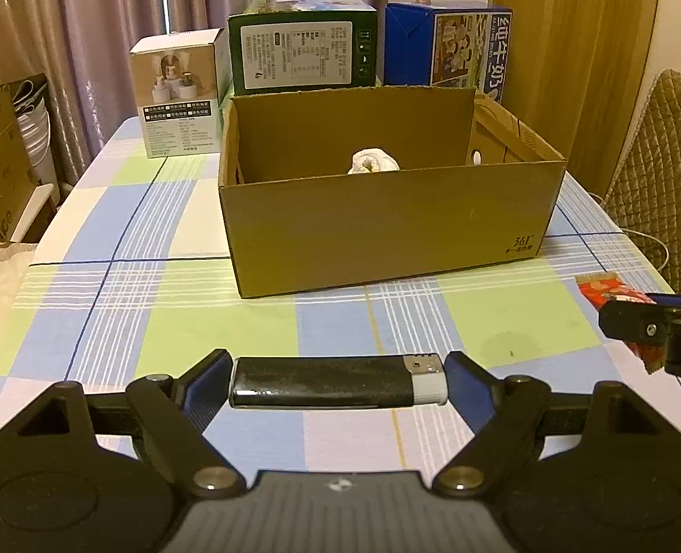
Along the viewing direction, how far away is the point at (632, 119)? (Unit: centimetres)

87.8 cm

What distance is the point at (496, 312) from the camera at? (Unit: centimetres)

39.7 cm

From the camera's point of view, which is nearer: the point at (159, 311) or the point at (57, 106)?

The point at (159, 311)

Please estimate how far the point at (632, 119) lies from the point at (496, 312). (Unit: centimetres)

91.7 cm

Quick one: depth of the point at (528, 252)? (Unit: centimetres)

44.6 cm

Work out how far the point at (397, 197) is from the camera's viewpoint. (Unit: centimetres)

35.4 cm

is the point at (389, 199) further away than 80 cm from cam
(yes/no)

No

